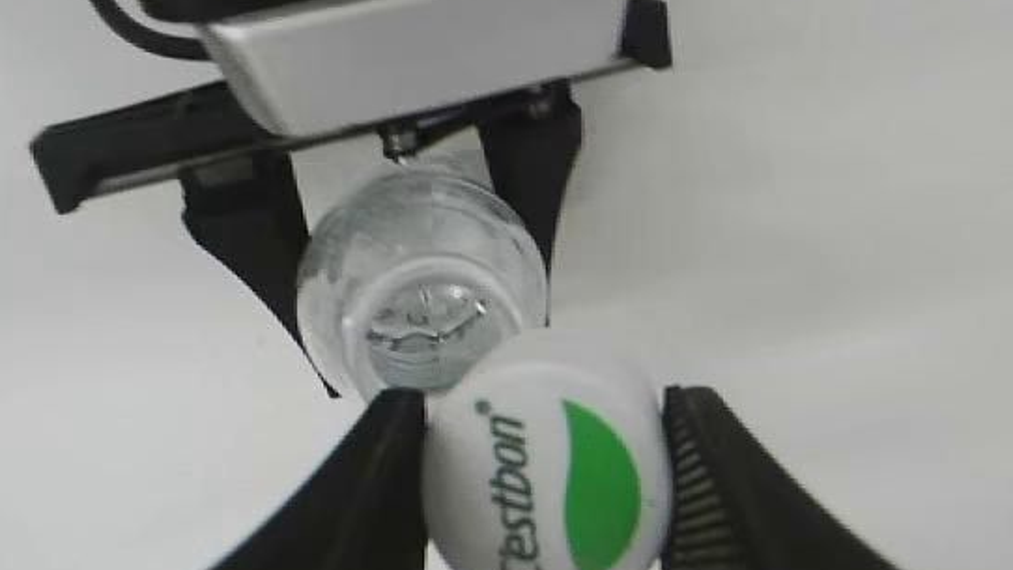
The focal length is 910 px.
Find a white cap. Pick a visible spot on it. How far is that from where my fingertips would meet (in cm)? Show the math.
Where the fingertips would meet: pixel (548, 456), depth ≈ 12.1 cm
White cap: pixel (544, 498), depth ≈ 10.2 cm
Forward = object depth - fingertip depth = 10.2 - 12.1 = -1.9 cm
Right of the fingertips ≈ 0.0 cm
Down from the fingertips ≈ 0.1 cm
Total distance = √(forward² + right² + down²) = √((-1.9)² + 0.0² + 0.1²) = 1.9 cm
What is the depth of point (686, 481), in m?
0.104
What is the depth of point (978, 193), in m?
0.344
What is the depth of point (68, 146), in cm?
22.0
